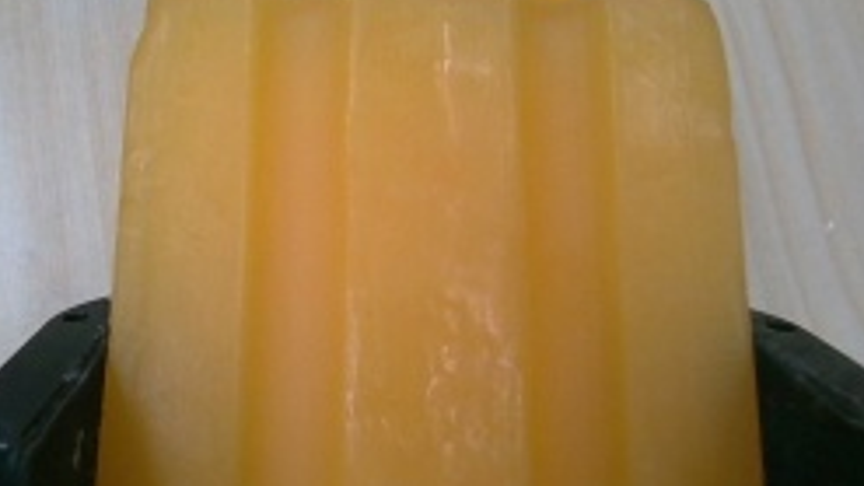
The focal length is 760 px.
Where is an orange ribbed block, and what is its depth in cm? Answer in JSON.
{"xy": [428, 473], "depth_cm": 7.4}
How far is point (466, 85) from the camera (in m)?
0.082
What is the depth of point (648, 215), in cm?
8.1
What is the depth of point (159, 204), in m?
0.081
